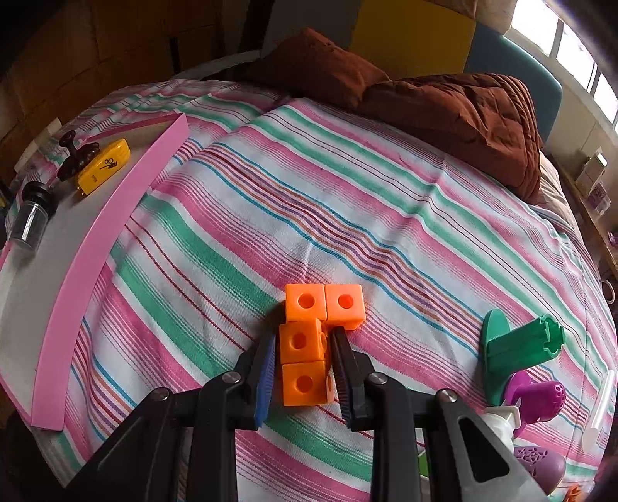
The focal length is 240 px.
### Which is closer: the point at 240,450, the point at 175,349?
That would be the point at 240,450.

### Tell me the distance from the viewpoint to the point at 260,185.
The depth is 17.5 cm.

### Which of the point at 363,167 and the point at 176,306 is at the greater distance from the camera?
My answer is the point at 363,167.

### Is the point at 269,413 further away from the camera than the point at 316,85?
No

### Straight-line distance, the point at 176,306 to the point at 260,185?
The distance is about 10.9 cm.

